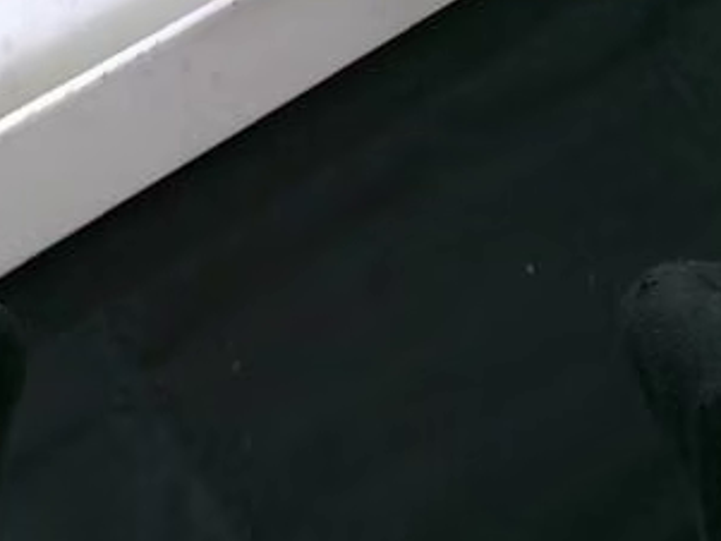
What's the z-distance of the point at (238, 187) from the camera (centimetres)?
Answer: The point at (238, 187) sits about 19.9cm away.
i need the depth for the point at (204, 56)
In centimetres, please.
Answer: It's roughly 17.7cm from the lens.
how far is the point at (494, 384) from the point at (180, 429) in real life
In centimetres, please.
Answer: Estimated: 5.5cm.
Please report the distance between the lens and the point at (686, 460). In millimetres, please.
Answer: The point at (686, 460) sits about 92mm away.
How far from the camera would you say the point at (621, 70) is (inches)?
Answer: I'd say 8.5in.
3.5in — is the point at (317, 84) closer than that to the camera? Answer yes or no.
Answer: no
